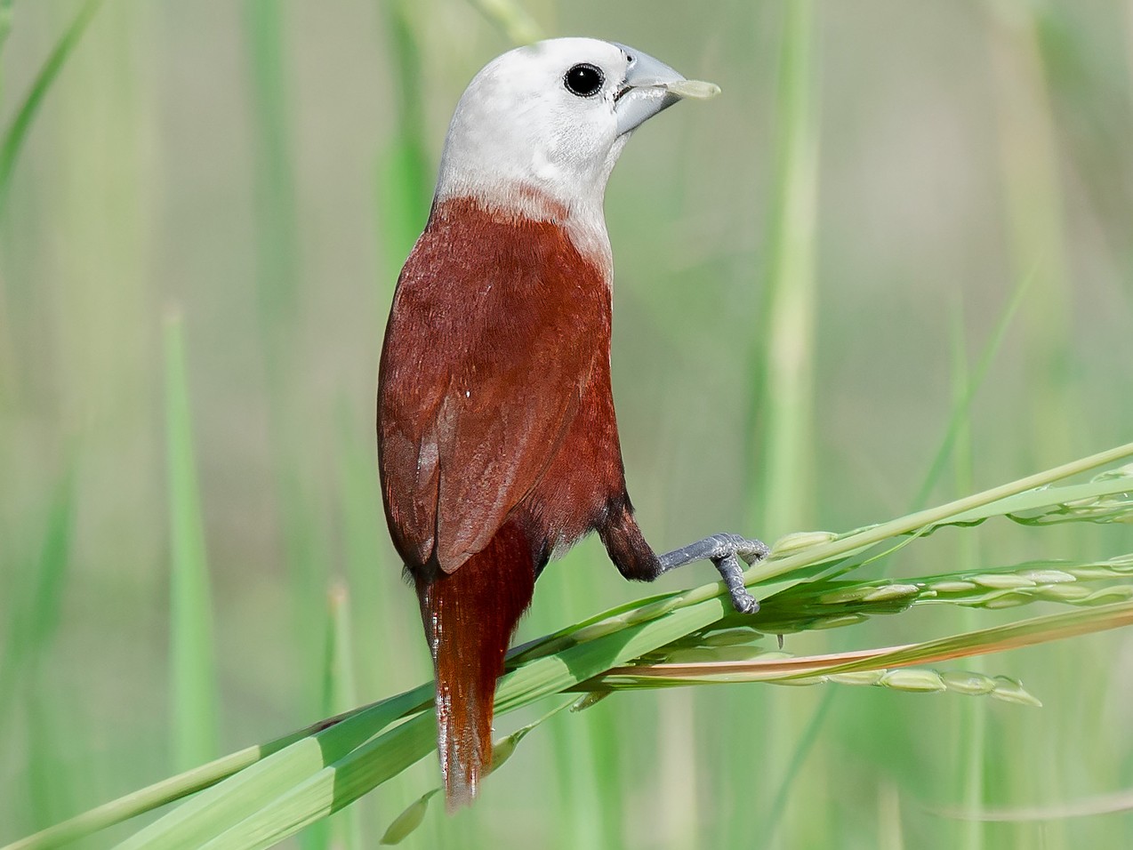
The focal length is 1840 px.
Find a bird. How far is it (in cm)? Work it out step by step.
Location: (518, 372)
Edges: (467, 803), (552, 44)
Size in pixels = √((552 − 467)² + (803 − 44)²) = 764 px
Physical size ≈ 10.2 cm
Distance = focal length × physical size ÷ size in pixels = 1840 × 10.2 ÷ 764 = 24.6 cm
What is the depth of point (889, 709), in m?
0.317
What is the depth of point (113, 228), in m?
0.274
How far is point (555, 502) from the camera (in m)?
0.245
